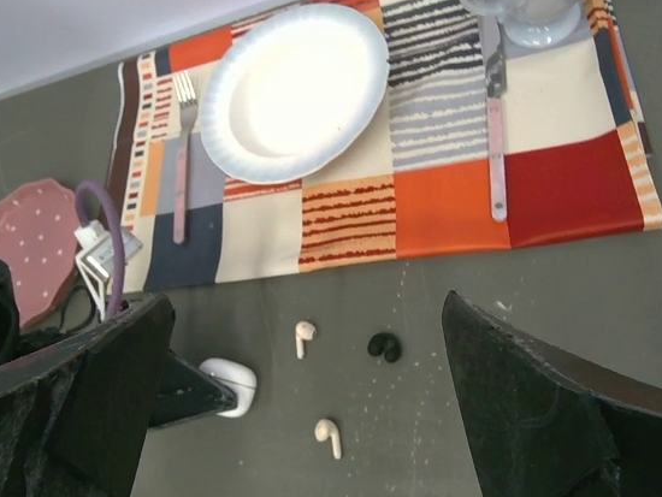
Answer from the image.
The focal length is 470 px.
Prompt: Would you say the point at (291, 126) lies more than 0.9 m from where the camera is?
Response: No

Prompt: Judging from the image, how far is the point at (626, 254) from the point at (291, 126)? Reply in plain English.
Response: About 0.318 m, straight-line.

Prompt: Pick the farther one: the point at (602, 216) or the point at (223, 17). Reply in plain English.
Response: The point at (223, 17) lies farther out.

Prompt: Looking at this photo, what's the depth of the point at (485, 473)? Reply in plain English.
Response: 0.114 m, roughly.

